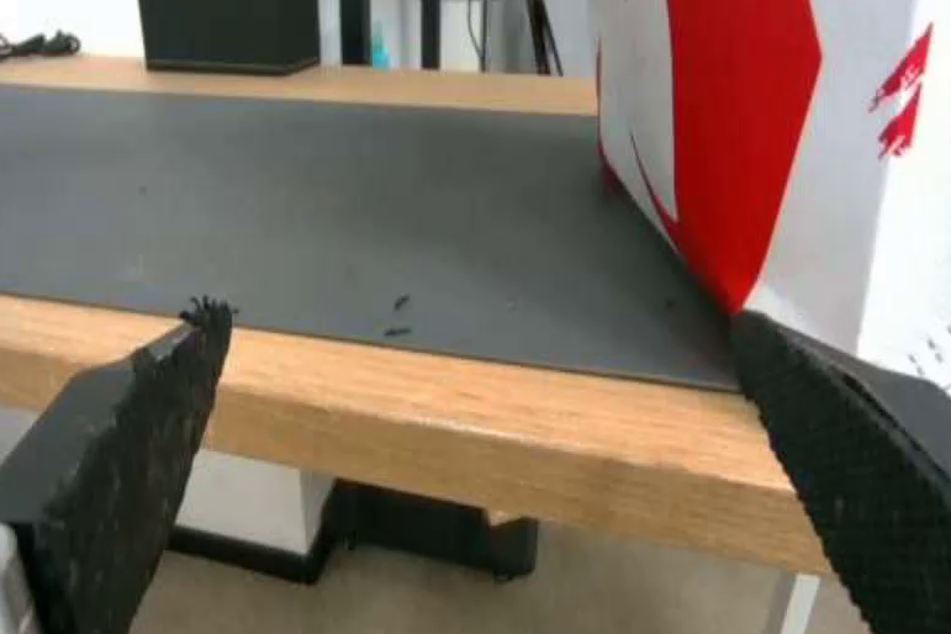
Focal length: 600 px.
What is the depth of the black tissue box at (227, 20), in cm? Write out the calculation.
Physical size ≈ 22.7 cm
Endpoints: (141, 20), (317, 20)
Size in pixels = 317 - 141 = 176 px
Depth = focal length × physical size / size in pixels = 600 × 22.7 / 176 = 77.4 cm
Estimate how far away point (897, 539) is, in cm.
8.2
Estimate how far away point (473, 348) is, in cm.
24.0
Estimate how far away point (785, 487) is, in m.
0.18
